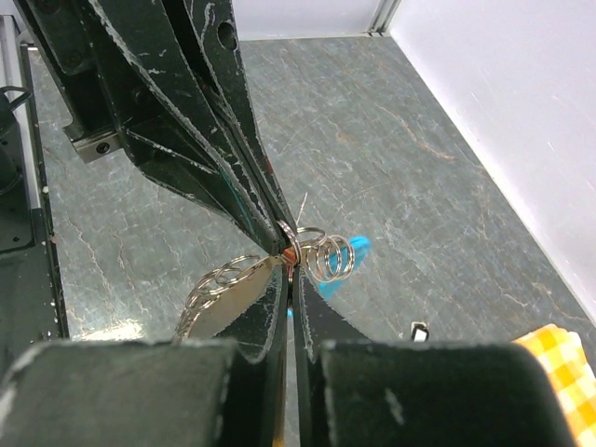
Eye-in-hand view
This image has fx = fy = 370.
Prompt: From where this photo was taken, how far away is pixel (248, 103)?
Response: 13.5cm

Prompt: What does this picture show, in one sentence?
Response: It shows a close view of dark gripper fingers meeting the tip of a worn black mechanical part with wire coils, above a grey surface with a few colorful items on it.

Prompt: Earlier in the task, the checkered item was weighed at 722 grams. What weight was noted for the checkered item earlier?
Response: 722 grams

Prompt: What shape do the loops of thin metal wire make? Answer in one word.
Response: Spiral

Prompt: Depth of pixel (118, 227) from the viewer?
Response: 45.0cm

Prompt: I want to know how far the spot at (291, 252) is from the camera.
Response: 15.1cm

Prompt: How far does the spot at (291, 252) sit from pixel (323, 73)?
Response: 62.6cm

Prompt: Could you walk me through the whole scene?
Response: Dark gripper fingers reach in from the bottom edge toward a scuffed black mechanical part with coiled metal wire near its tip. Below is a grey, veined surface bordered by white panels. A bright blue item is partly hidden behind the coils, and a yellow and white checkered item sits at the lower right.

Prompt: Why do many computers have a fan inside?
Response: A fan moves air through the computer to keep its parts from overheating.

